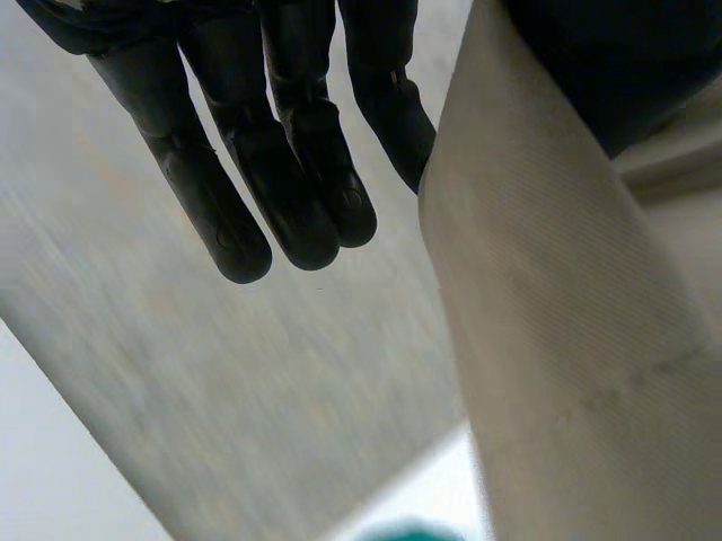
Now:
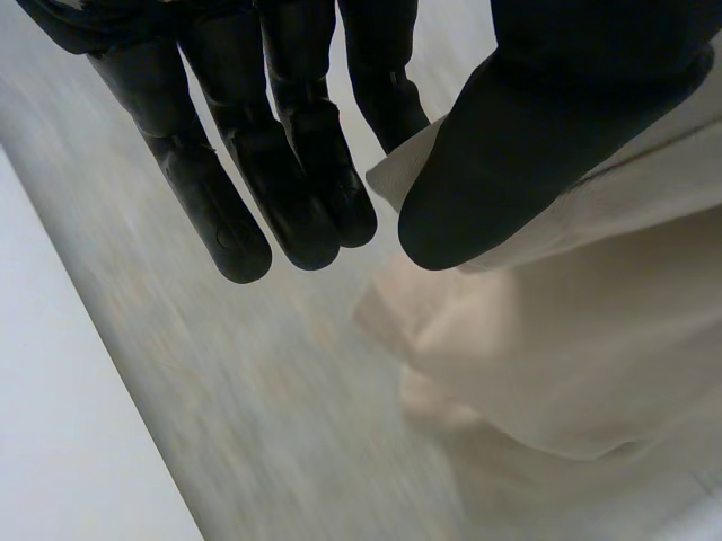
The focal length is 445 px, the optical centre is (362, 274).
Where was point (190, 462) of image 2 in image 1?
[64, 360]
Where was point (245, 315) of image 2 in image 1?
[107, 216]
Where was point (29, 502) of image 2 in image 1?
out of view
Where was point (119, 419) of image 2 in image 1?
out of view
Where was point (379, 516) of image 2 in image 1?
[251, 388]
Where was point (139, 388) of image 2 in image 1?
out of view
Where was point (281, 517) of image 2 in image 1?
[161, 399]
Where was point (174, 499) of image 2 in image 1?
[51, 395]
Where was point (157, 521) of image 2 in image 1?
[34, 413]
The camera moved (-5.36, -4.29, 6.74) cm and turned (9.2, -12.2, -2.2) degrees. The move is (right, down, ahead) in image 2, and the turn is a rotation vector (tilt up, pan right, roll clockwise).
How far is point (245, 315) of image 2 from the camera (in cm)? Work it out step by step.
Match in image 1: (107, 216)
Lens distortion: small
Corrected for the turn = (107, 216) rotated by (-9.2, 12.2, 2.2) degrees = (223, 283)
Shift in y = 283 - 315 = -32 px
Pixels from centre = 283 - 274 = 9 px
Depth = (focal length · move down - pixels from centre · move ahead) / shift = (445 · (-4.29) - 9 · 6.74) / (-32) = (-1909.05 - 60.66) / (-32) = -1969.71 / (-32) = 61.6 cm
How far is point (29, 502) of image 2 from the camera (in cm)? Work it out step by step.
Match in image 1: out of view, so can't triangulate
Depth ≈ 44.9 cm
